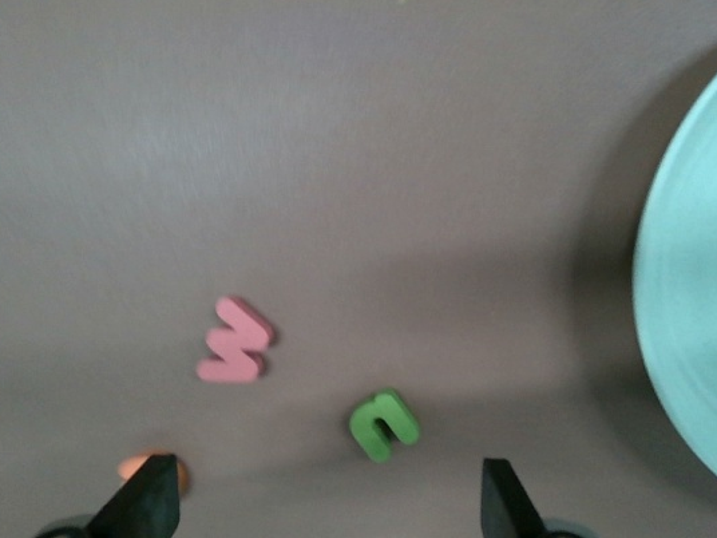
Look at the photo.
Input: From this vantage point, how far off is pixel [56, 11]?
Output: About 20.8 centimetres
Input: Need depth of pixel [400, 51] from the camera.
Output: About 19.6 centimetres
Input: Give me the range from the camera to pixel [74, 242].
Output: About 21.9 centimetres
Input: dist pixel [293, 260] to pixel [70, 535]?
Output: About 12.3 centimetres
Input: What's the distance to pixel [293, 260] from the camera position?
Output: About 21.1 centimetres
Input: Does pixel [249, 86] lie beyond 9 centimetres of the camera?
Output: Yes
